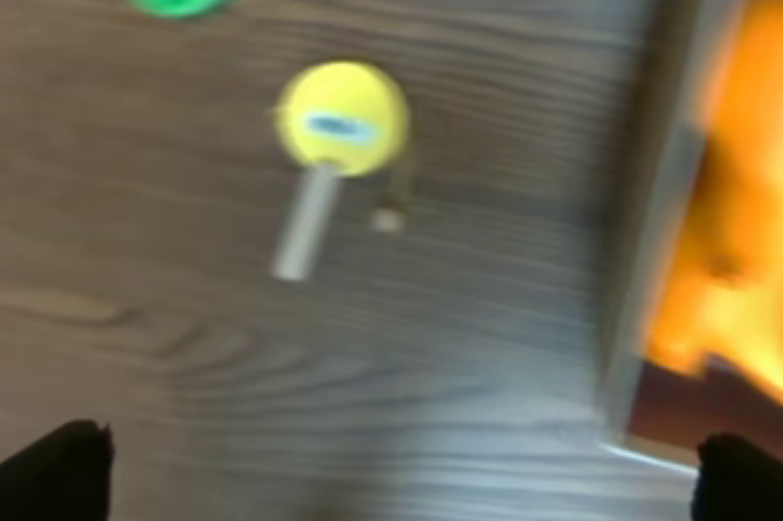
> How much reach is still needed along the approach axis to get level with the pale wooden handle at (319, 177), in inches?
9.0 inches ahead.
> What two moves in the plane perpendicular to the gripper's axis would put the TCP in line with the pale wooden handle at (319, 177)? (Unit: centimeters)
The gripper should go 3.8 centimeters left and 6.8 centimeters down.
